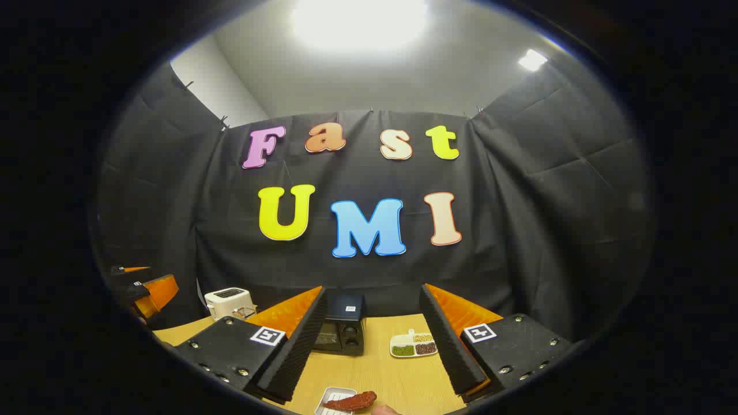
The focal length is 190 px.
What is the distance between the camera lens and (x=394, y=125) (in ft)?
3.404

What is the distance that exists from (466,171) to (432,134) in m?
0.338

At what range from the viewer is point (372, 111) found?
1067 millimetres

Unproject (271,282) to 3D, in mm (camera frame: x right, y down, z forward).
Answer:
(-500, 402, 774)

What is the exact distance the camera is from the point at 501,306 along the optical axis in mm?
696

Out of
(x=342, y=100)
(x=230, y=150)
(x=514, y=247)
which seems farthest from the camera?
(x=342, y=100)

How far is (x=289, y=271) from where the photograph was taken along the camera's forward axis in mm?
793

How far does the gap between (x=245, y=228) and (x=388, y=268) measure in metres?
0.777

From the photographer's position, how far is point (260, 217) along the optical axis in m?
0.847

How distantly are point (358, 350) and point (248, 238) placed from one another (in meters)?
0.800

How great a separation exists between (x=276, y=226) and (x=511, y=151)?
134.3cm

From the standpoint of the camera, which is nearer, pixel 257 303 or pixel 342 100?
pixel 257 303

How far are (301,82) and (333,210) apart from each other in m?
2.192

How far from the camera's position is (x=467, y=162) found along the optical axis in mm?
969

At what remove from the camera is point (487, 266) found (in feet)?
2.612

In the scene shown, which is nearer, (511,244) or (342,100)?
(511,244)

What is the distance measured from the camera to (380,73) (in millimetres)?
1696

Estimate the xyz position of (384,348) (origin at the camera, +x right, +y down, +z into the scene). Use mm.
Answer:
(46, 514, 455)

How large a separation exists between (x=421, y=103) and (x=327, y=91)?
52.20 inches

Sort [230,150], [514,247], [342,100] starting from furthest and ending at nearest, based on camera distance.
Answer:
1. [342,100]
2. [230,150]
3. [514,247]

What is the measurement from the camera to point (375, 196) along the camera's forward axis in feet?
2.956

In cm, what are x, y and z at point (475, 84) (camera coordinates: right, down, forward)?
(123.2, -170.2, 142.9)
